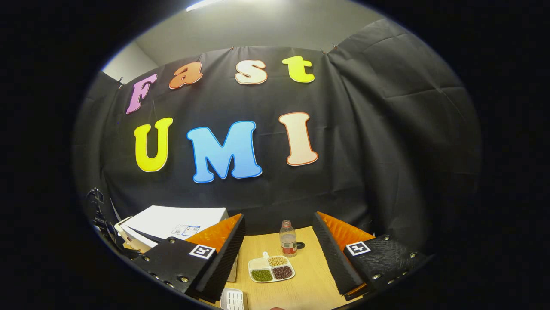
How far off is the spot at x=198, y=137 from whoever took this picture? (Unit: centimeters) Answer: 59 cm or so.
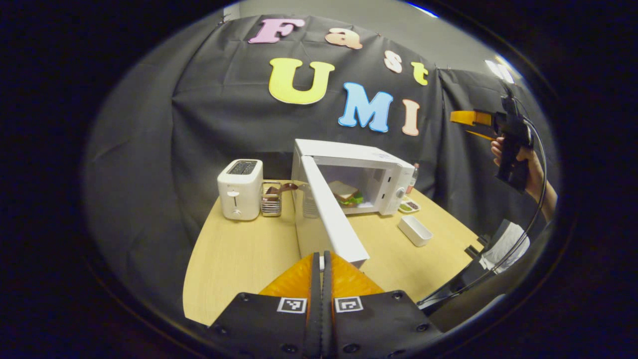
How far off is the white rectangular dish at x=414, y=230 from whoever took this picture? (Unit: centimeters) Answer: 50 cm or so.
